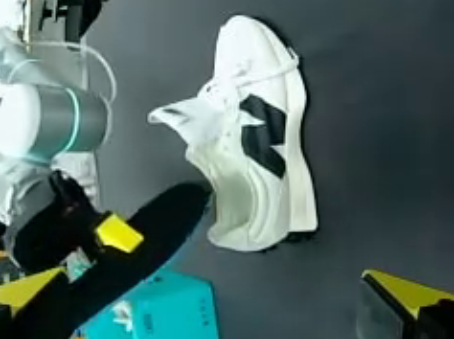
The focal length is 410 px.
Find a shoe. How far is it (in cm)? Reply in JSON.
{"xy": [240, 129], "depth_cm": 44.7}
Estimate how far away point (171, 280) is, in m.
0.713
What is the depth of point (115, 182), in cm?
104.6
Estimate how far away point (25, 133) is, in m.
0.487
